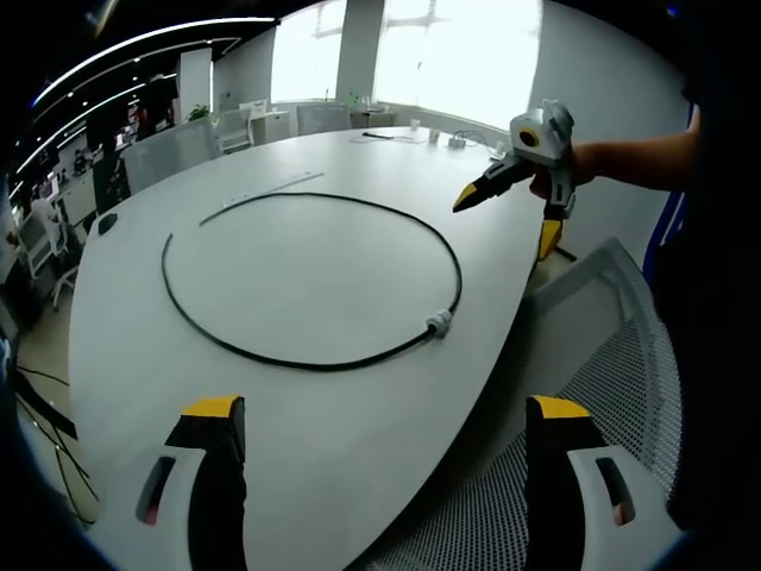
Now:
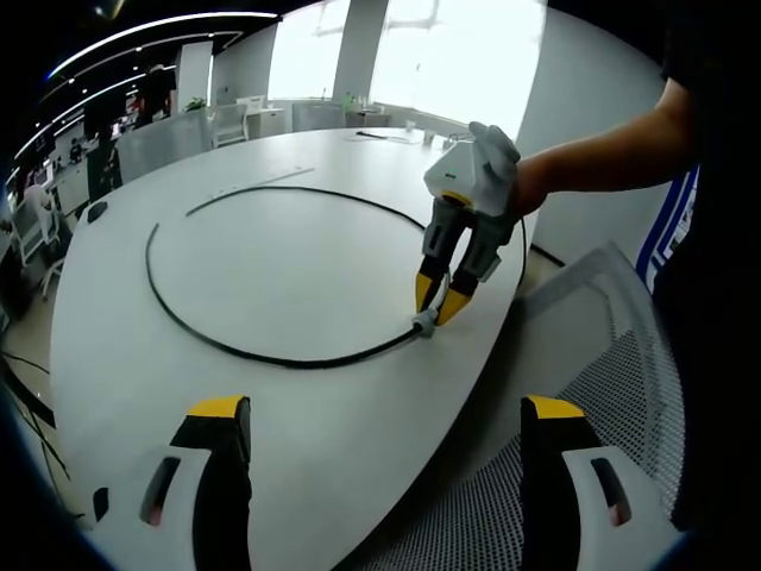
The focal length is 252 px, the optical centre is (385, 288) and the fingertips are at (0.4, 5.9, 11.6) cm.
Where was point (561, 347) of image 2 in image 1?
[570, 344]
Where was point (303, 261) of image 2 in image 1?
[317, 267]
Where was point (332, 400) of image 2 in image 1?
[348, 402]
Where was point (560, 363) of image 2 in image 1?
[568, 359]
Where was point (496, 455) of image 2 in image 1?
[501, 453]
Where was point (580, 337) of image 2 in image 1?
[588, 333]
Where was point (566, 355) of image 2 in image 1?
[574, 350]
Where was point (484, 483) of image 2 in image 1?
[491, 481]
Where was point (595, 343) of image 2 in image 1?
[600, 339]
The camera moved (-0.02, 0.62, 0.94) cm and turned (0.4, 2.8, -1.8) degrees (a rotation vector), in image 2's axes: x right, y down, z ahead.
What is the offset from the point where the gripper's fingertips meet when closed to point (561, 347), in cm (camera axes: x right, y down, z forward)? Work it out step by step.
Match in image 1: (570, 344)
Lens distortion: too large to triangulate
Estimated depth ≈ 23.5 cm
Right of the camera ≈ 20.6 cm
Down from the camera ≈ 6.9 cm
Offset = (right, down, depth) − fingertips = (20.6, 6.9, 23.5) − (0.4, 5.9, 11.6) = (20.2, 1.0, 11.9) cm
Between the fingers? no
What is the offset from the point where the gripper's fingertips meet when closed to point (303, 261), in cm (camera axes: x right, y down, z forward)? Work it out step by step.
Match in image 1: (317, 267)
Lens distortion: small
With the camera's turn undone = (317, 267) rotated by (-0.4, -2.8, 1.8) degrees = (304, 266)
Disparity in y = 266 − 261 = 5 px, too small to triangulate
Estimated depth ≈ 32.8 cm
Right of the camera ≈ -11.0 cm
Down from the camera ≈ -3.7 cm
Offset = (right, down, depth) − fingertips = (-11.0, -3.7, 32.8) − (0.4, 5.9, 11.6) = (-11.4, -9.6, 21.2) cm
Between the fingers? no
